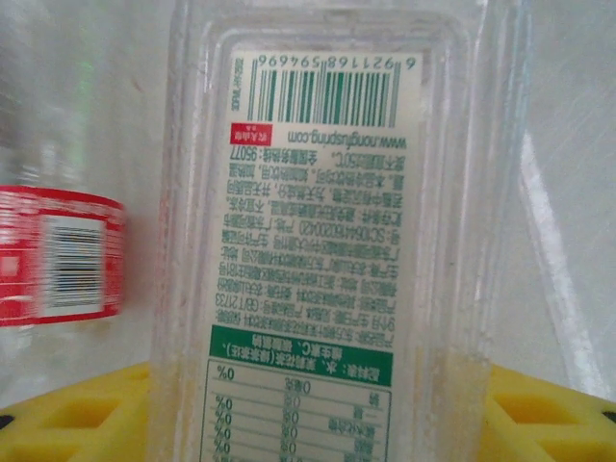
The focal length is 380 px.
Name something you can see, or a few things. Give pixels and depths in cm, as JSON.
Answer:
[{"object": "green-and-white label", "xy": [318, 241], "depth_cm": 6.7}, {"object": "red-label bottle", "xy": [58, 255], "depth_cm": 12.4}]

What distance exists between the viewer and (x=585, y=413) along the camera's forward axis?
6.3 cm

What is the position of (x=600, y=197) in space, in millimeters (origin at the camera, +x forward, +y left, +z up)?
(140, -111, 13)

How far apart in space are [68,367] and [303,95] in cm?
17.5

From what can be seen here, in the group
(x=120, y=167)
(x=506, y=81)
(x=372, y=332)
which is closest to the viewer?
(x=372, y=332)

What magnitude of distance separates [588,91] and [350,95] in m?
0.13

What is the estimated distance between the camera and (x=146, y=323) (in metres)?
0.17

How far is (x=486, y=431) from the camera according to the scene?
6.2cm

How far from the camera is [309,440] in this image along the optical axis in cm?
6.4

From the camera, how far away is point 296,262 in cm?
6.7

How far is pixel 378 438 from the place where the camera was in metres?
0.06

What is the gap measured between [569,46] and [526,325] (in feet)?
0.36

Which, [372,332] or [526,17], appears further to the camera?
[526,17]

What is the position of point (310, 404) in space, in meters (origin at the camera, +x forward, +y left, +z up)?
(0.065, -0.001, -0.030)

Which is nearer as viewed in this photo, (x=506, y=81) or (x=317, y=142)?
(x=317, y=142)

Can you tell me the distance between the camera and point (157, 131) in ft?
0.58

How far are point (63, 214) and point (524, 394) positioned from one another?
0.459 feet

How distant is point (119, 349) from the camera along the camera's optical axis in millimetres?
170
